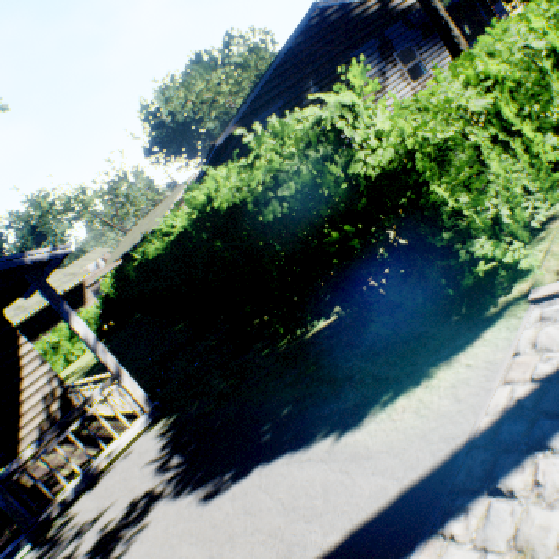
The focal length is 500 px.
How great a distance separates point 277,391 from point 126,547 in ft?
8.26

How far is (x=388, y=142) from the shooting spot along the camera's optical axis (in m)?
5.14

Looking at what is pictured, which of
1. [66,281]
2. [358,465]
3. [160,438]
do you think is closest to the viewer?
[358,465]

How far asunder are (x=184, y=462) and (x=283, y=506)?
2.95 m

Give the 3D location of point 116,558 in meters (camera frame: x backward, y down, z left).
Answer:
(-6.43, 3.20, 1.82)

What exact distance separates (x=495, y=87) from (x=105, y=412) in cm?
1120

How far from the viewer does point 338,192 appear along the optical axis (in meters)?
5.25

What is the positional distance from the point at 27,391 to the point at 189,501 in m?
9.14

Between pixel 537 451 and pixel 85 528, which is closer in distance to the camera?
pixel 537 451

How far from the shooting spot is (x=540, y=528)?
287cm

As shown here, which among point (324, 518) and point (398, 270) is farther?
point (398, 270)

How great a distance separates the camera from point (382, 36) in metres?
19.4

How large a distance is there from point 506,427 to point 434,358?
156 cm

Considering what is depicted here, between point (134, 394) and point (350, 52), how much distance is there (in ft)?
50.7

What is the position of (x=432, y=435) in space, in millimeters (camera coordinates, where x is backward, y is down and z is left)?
(-4254, 1307, -1321)

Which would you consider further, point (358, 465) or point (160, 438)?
point (160, 438)

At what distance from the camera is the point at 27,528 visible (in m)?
8.98

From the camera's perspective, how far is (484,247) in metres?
4.79

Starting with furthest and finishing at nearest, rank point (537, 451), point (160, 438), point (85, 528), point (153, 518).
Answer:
point (160, 438)
point (85, 528)
point (153, 518)
point (537, 451)

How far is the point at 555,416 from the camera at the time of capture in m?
3.44

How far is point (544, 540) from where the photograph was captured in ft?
9.16

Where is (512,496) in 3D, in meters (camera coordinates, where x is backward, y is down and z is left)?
(-3.18, 1.38, -1.51)

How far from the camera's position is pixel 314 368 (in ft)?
23.6
